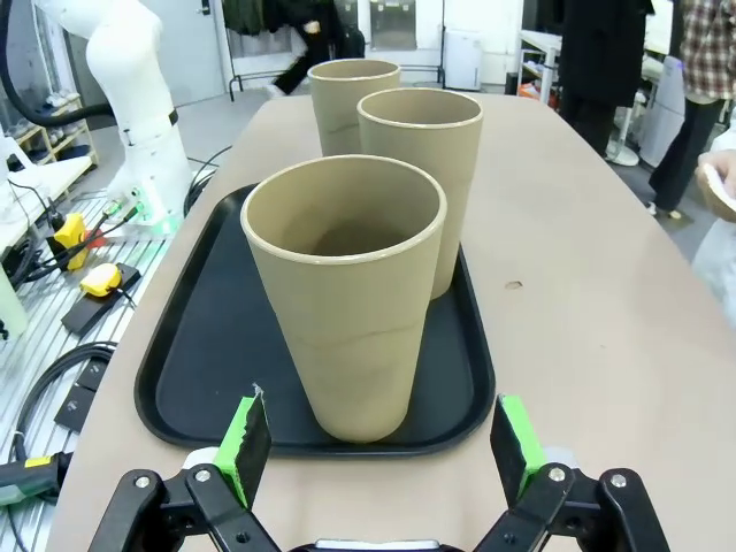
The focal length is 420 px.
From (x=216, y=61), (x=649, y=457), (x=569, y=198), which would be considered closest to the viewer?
(x=649, y=457)

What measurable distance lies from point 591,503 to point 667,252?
44.2cm

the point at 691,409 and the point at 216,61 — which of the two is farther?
the point at 216,61

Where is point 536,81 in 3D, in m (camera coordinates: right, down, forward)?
(1.276, -1.586, 2.752)

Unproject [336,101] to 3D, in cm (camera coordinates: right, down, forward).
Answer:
(-2.9, -16.1, 33.5)

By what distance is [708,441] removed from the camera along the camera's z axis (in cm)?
23.0

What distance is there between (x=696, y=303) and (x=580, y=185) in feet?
0.762

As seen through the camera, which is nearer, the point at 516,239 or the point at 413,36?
the point at 516,239

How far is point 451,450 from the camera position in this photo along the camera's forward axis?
0.252 m

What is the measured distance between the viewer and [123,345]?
318mm

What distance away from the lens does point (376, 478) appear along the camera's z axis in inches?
9.41

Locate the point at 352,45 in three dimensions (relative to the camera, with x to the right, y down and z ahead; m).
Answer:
(-0.156, -2.155, 3.277)

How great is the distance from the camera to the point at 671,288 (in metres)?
0.355

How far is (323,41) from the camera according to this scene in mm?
3229

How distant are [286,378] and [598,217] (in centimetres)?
39.9

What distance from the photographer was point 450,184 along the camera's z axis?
10.39 inches

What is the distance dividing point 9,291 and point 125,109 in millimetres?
356

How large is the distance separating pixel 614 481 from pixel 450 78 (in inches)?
160.33

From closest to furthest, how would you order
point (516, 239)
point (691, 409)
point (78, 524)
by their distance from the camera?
point (78, 524) < point (691, 409) < point (516, 239)

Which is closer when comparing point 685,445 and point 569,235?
point 685,445

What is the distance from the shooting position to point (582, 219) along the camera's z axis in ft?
1.454

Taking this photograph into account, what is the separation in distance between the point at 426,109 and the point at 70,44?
5080 millimetres

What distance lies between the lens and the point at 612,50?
1492 mm
